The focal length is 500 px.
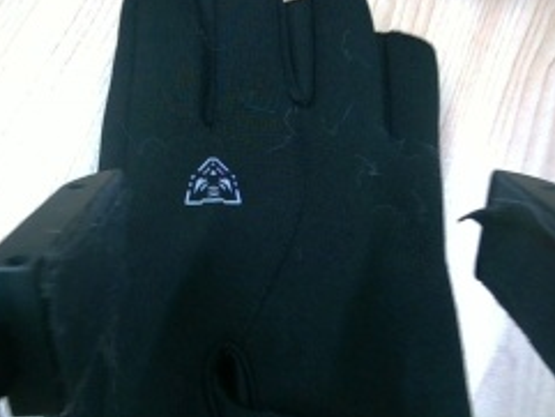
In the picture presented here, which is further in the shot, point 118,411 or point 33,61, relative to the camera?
point 33,61

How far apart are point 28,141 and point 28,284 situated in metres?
0.117

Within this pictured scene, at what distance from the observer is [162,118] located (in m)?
0.164

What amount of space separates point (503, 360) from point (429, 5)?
13.2 centimetres

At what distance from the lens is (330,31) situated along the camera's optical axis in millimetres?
179

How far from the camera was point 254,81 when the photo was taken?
0.562 feet

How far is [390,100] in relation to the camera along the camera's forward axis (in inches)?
6.76

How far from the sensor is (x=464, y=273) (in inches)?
6.14

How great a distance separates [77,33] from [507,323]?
17.8 cm

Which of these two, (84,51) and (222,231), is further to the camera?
(84,51)

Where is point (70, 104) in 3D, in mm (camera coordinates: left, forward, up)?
(72, 174, 36)

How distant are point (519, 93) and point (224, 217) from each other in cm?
11.7

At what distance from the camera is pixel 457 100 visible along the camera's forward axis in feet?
0.589

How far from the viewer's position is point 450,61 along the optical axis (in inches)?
7.29

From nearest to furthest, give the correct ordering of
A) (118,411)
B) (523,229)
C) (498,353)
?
1. (523,229)
2. (118,411)
3. (498,353)

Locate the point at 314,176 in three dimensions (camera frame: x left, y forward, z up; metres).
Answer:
(-0.012, 0.161, 0.010)

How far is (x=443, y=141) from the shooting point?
17.3 cm

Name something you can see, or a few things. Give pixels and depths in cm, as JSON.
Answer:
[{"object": "black glove", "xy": [279, 222], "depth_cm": 15.3}]
